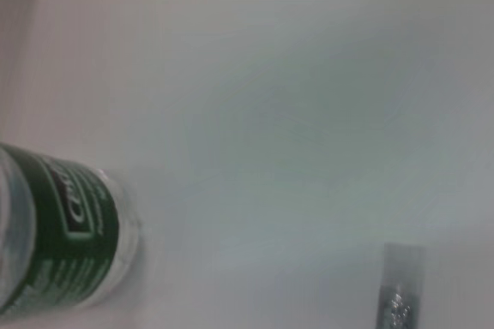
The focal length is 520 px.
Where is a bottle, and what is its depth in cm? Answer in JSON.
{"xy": [60, 237], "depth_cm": 16.0}
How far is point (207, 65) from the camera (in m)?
0.235
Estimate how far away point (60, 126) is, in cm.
24.2
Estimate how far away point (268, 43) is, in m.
0.232
